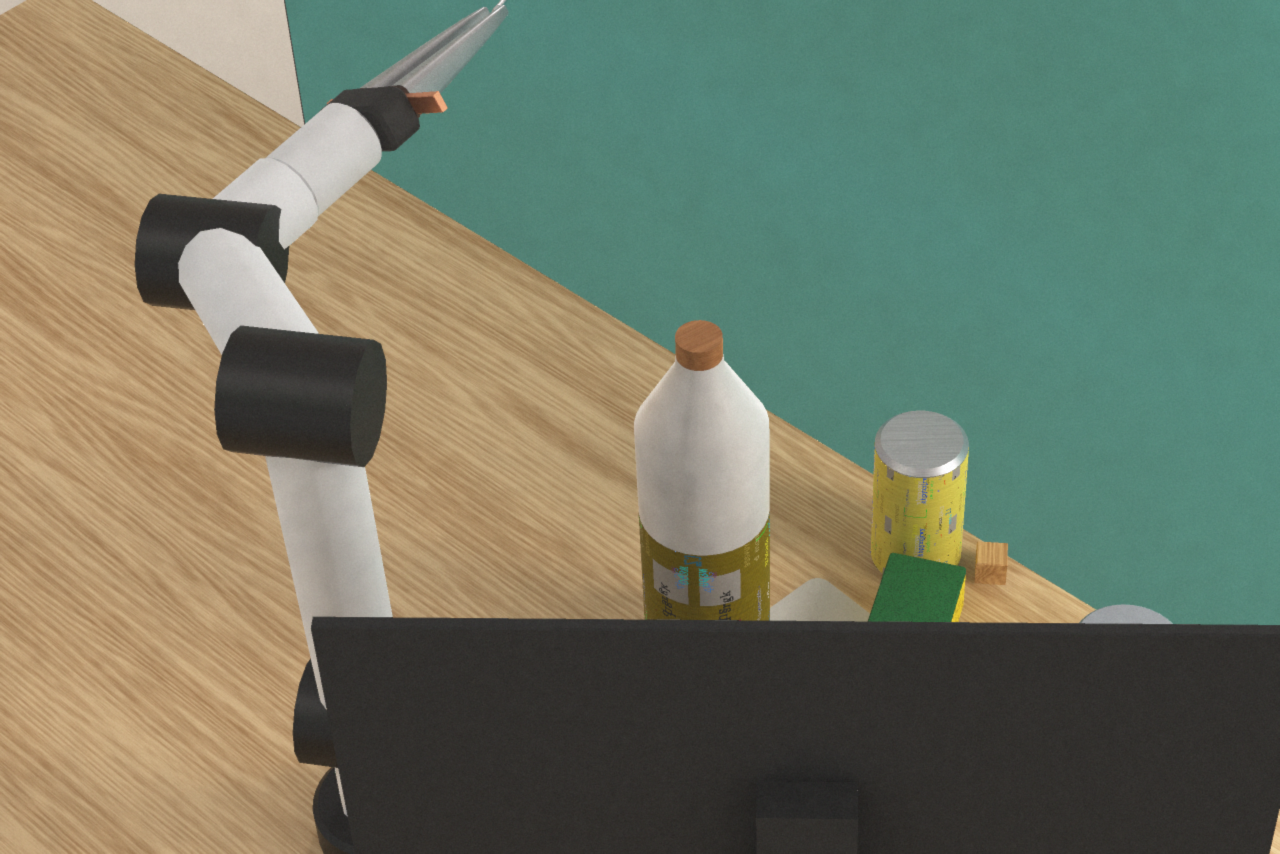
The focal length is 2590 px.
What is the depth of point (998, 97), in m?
2.04
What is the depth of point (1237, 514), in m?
2.11
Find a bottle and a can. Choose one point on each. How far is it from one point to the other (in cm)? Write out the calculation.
Bottle: at (703, 488), depth ≈ 165.7 cm
Can: at (919, 488), depth ≈ 180.5 cm
Gap across the image ≈ 15.4 cm
Depth gap = 180.5 - 165.7 = 14.8 cm
Straight-line distance = sqrt(gap across the image^2 + depth gap^2) = sqrt(15.4^2 + 14.8^2) = 21.4 cm
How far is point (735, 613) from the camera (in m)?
1.75
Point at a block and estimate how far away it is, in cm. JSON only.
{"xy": [991, 563], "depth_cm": 186.5}
